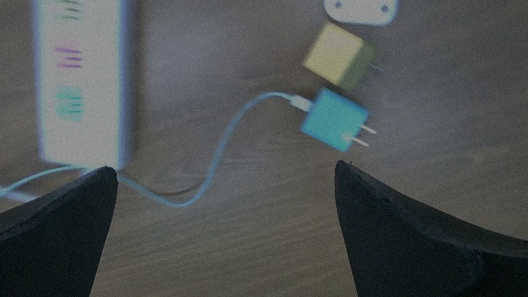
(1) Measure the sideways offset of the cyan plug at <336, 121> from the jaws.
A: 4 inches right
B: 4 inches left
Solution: A: 4 inches right
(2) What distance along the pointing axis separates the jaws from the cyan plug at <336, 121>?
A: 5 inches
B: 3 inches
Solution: A: 5 inches
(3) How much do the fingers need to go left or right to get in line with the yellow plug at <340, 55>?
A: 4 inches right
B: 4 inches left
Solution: A: 4 inches right
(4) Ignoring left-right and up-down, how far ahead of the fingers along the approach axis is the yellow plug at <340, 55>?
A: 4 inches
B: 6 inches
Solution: B: 6 inches
